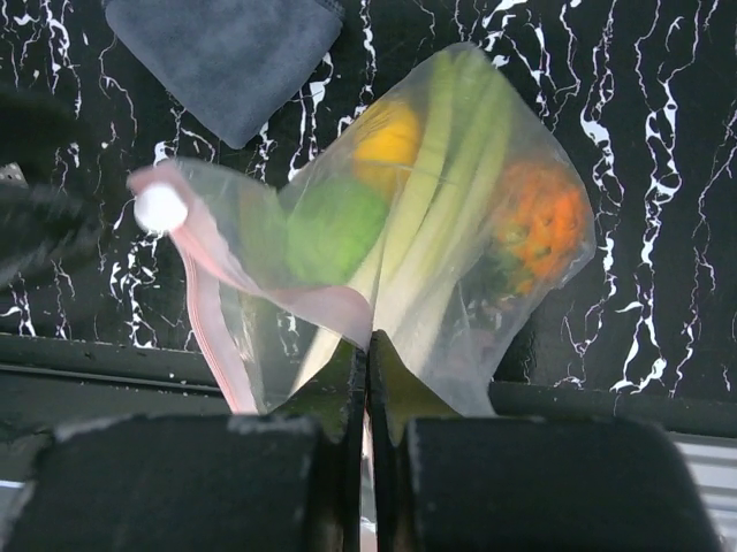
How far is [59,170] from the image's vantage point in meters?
0.430

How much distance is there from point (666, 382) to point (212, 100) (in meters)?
0.477

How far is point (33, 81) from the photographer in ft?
1.375

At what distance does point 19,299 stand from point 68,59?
0.241 meters

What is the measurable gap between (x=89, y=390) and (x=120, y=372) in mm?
37

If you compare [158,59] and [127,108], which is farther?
[127,108]

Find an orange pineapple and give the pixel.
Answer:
(539, 219)

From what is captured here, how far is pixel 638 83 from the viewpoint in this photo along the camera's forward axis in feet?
1.233

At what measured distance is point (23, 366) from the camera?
467 mm

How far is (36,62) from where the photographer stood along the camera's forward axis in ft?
1.365

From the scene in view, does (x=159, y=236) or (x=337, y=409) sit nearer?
(x=337, y=409)

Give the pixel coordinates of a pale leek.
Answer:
(443, 196)

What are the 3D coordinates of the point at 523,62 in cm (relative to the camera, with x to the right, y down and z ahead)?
(12.8, -18.6, 38.1)

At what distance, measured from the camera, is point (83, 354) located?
0.460 metres

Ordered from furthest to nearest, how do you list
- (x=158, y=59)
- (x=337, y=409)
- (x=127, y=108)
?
(x=127, y=108) → (x=158, y=59) → (x=337, y=409)

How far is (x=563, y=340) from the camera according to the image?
41.3 cm

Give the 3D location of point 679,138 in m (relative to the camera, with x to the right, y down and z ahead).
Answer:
(0.261, -0.121, 0.379)

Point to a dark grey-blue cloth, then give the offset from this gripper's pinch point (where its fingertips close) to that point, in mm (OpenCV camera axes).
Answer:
[230, 46], offset (-118, -217, 228)

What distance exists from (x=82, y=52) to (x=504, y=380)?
497mm

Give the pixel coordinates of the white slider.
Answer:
[159, 207]

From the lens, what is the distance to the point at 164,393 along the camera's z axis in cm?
45.3
